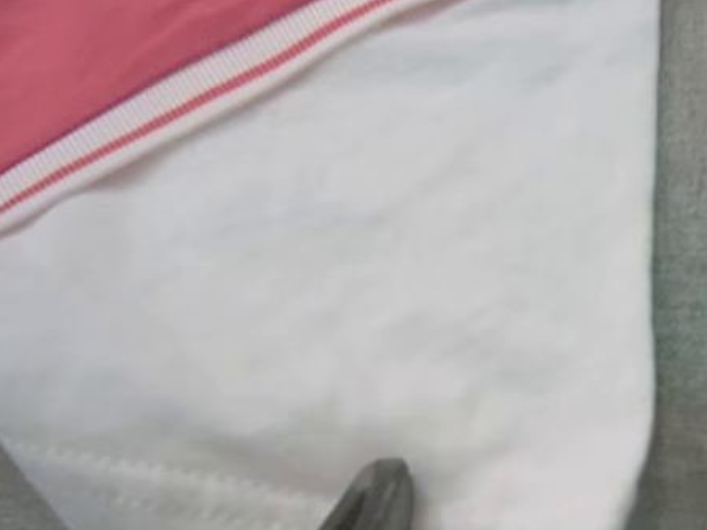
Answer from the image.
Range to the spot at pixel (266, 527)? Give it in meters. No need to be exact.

Approx. 0.11 m.

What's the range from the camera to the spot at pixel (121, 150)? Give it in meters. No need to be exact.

Approx. 0.16 m.

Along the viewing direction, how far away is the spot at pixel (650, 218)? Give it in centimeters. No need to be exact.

Approx. 11 cm.

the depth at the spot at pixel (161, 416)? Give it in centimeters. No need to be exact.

Approx. 12 cm.

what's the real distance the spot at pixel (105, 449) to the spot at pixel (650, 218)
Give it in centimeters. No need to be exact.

Approx. 9 cm.

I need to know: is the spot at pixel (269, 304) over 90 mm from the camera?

Yes.

